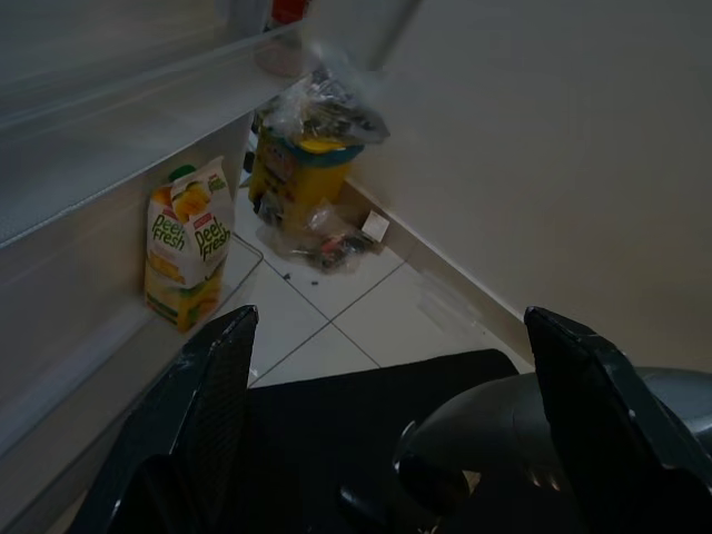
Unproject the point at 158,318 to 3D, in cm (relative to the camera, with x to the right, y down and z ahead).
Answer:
(-26.3, 6.9, 58.9)

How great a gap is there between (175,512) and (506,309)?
1212mm

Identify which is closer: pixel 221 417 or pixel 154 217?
pixel 221 417

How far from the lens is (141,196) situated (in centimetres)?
46.8

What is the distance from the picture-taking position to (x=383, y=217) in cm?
125.9

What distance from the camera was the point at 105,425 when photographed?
499mm

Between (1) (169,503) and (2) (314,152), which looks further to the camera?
(2) (314,152)

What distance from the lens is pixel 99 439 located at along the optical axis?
0.50 meters

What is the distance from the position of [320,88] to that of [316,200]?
0.27m

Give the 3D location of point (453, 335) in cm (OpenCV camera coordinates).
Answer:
(25.2, 17.9, 116.7)

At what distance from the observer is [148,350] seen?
562 millimetres

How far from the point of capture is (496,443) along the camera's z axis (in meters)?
0.40

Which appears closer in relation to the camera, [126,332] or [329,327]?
[126,332]

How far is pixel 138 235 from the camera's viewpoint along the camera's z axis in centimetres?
50.6

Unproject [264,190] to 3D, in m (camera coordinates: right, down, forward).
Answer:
(-0.237, -0.194, 1.143)

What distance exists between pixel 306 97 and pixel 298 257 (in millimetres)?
395

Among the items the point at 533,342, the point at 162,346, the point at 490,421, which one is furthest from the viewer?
the point at 162,346

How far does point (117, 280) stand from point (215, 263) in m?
0.11

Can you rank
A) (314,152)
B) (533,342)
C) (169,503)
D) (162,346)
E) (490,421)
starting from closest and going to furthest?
(169,503) < (533,342) < (490,421) < (162,346) < (314,152)

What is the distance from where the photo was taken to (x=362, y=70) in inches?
43.79

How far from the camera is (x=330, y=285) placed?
3.753ft

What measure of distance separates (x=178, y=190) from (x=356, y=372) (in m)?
0.64

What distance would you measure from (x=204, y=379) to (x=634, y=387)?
0.243ft
